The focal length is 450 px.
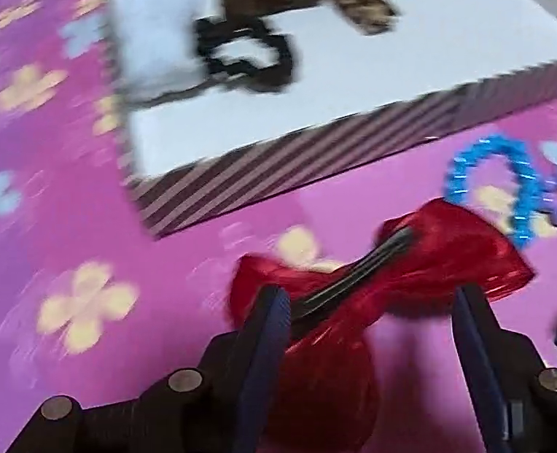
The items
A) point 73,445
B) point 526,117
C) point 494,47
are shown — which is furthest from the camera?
point 494,47

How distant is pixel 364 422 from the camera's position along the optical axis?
0.424ft

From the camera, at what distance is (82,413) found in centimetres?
7.8

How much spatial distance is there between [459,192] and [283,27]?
0.509ft

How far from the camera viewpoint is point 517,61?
0.245m

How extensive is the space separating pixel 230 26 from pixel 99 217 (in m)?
0.136

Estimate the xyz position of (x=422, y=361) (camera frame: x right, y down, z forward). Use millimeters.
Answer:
(51, 51, 155)

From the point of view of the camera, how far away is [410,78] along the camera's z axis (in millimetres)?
236

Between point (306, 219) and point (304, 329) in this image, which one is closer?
point (304, 329)

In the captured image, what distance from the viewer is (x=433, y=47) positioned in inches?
9.90

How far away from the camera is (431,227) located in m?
0.141

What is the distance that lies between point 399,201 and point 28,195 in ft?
0.600

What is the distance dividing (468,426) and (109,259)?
15.6 centimetres

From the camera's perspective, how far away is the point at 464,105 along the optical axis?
0.191m

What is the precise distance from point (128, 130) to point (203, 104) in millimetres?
49

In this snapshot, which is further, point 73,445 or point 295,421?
point 295,421

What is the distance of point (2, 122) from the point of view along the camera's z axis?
0.761 ft

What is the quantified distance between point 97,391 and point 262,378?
3.79 inches

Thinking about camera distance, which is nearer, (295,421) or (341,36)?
(295,421)

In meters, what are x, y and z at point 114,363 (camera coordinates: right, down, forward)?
(-0.065, 0.053, 0.160)

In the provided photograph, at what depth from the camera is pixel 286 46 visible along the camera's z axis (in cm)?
23.7

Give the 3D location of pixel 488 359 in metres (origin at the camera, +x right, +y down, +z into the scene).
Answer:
(0.041, 0.028, 0.081)

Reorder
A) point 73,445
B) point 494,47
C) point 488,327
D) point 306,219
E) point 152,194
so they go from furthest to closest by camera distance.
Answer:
point 494,47 > point 306,219 > point 152,194 > point 488,327 > point 73,445
